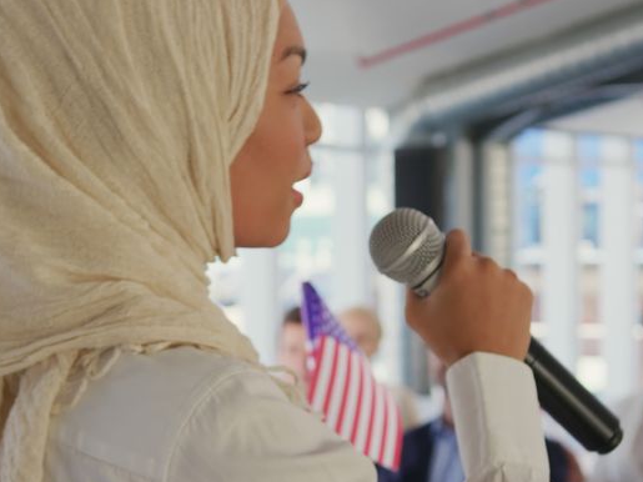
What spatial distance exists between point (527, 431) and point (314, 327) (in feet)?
6.62

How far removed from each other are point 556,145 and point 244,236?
14.0 metres

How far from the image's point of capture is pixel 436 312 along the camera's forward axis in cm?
106

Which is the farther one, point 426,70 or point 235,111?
point 426,70

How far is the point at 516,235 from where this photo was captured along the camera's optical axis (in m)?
12.8

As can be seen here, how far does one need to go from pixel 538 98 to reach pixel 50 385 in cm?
899

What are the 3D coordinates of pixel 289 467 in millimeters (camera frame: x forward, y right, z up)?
(831, -21, -147)

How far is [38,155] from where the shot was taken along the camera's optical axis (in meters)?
0.95

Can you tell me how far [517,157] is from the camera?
41.5 feet

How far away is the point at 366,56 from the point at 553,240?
5596 mm

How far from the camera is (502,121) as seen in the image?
10.9 metres

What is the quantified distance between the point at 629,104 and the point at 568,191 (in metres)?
1.21

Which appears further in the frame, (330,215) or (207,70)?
(330,215)

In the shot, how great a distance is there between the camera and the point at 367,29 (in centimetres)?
948

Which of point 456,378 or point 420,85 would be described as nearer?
point 456,378

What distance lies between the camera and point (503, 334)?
1.04m

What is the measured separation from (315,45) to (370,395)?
6.96 m

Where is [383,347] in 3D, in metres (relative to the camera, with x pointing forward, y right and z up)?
(12.16, 0.59, -1.01)

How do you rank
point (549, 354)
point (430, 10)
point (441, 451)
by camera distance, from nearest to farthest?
point (549, 354), point (441, 451), point (430, 10)

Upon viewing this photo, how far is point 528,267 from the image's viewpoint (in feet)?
50.0

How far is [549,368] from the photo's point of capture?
1237 millimetres

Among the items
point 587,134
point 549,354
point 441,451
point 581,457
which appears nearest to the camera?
point 549,354

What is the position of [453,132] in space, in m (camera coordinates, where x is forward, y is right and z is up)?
(10.83, 1.11, 0.90)
